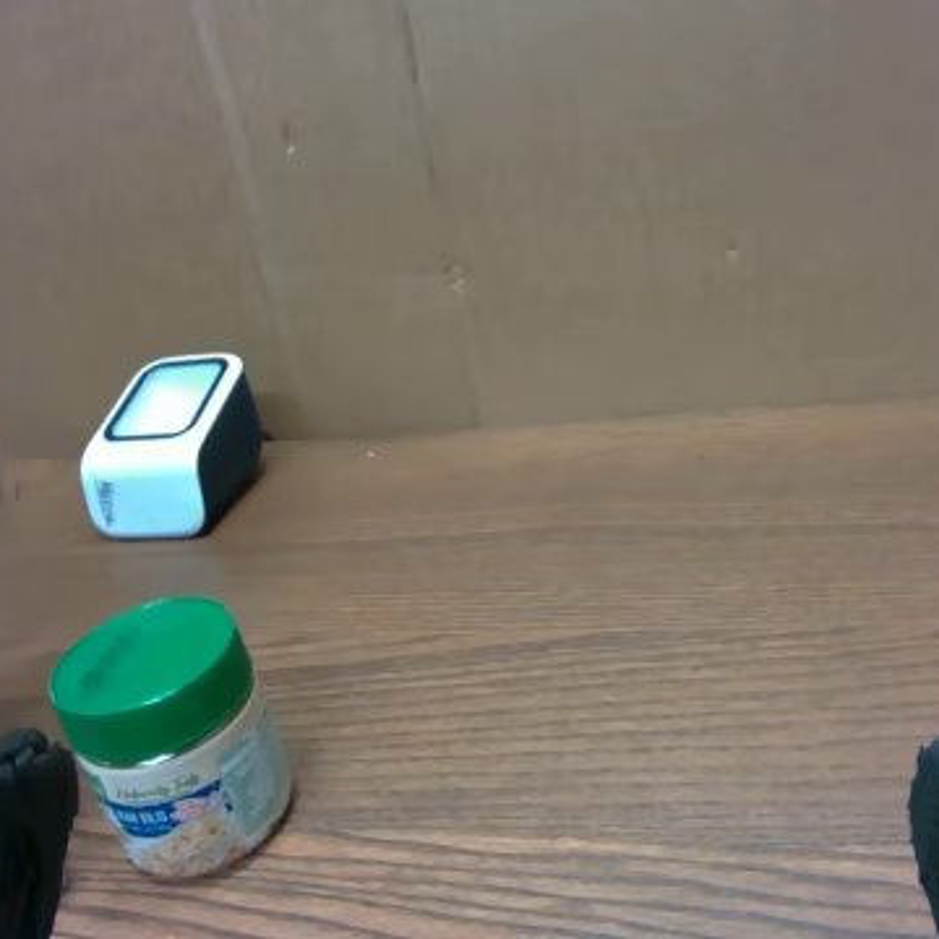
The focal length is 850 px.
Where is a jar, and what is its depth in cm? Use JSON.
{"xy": [155, 689], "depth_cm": 28.3}
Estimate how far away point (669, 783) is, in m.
0.320
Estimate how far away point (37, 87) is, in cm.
60.9
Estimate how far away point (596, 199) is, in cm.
56.9
